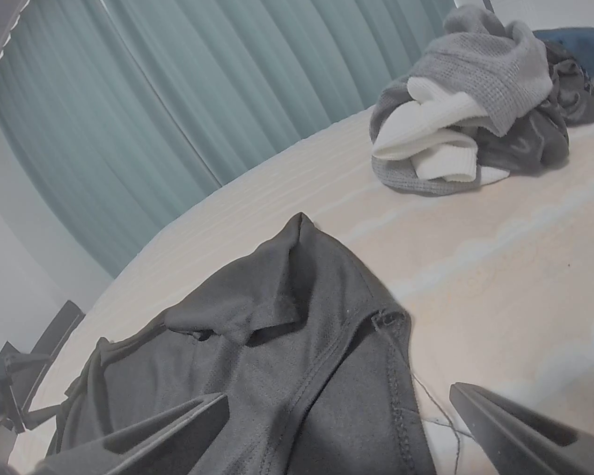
<question>How far away from the viewer does the point at x=214, y=220 sit?
a: 15 centimeters
b: 58 centimeters
c: 29 centimeters
d: 115 centimeters</question>
<answer>b</answer>
<question>Not the pixel distance, the real one: how far is the point at x=382, y=346 from the point at x=258, y=111?
a: 150 centimeters
b: 43 centimeters
c: 81 centimeters</question>
<answer>a</answer>
<question>I want to know how far the point at x=377, y=443 is from the camera.
a: 6 centimeters
b: 4 centimeters</question>
<answer>a</answer>
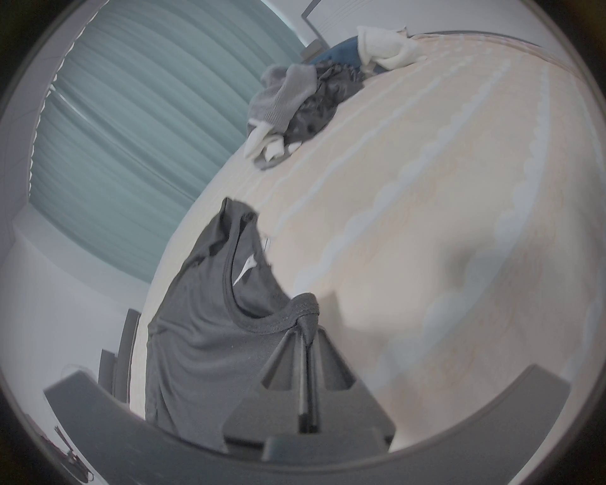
<question>How far away from the viewer does the point at x=366, y=325 sit?
a: 6 centimeters
b: 8 centimeters</question>
<answer>b</answer>
<question>Not the pixel distance, the real one: how far is the point at x=361, y=255 from the point at x=328, y=202?
a: 4 centimeters
b: 6 centimeters</question>
<answer>b</answer>
<question>I want to know how far the point at x=422, y=331 is from the camera. [cm] Round it.</question>
<answer>6 centimeters</answer>
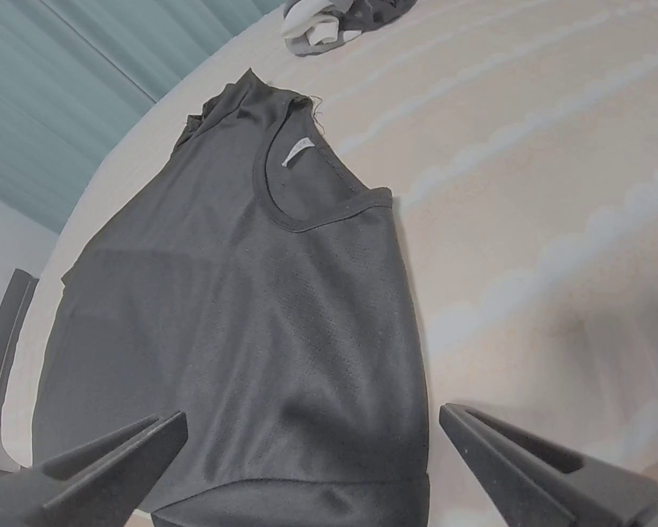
<question>How far away from the viewer does the point at x=370, y=302 sit?
a: 7 centimeters
b: 13 centimeters
c: 25 centimeters</question>
<answer>b</answer>
<question>Not the pixel distance, the real one: how far is the point at x=265, y=55 from the point at x=180, y=97?
a: 19 centimeters
b: 30 centimeters
c: 13 centimeters
d: 46 centimeters</question>
<answer>d</answer>
<question>I want to know how far the point at x=492, y=383 is from the camera.
a: 10 centimeters
b: 5 centimeters
c: 32 centimeters
d: 18 centimeters</question>
<answer>a</answer>
